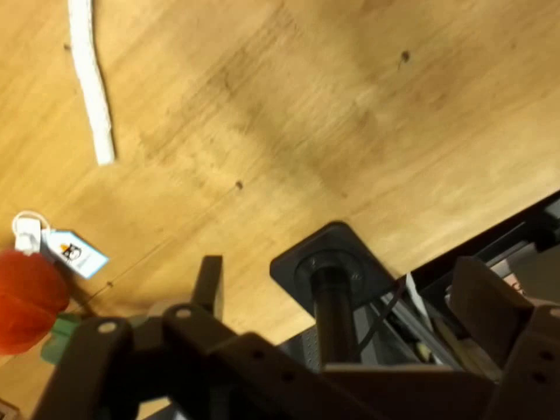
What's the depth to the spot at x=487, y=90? Depth: 0.280 metres.
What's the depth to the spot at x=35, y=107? Depth: 0.287 metres.
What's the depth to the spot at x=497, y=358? Depth: 0.133 metres.
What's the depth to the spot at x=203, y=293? Depth: 0.127 metres.
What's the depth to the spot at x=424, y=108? Depth: 0.286 metres.
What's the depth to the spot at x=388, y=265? Depth: 0.355 metres.
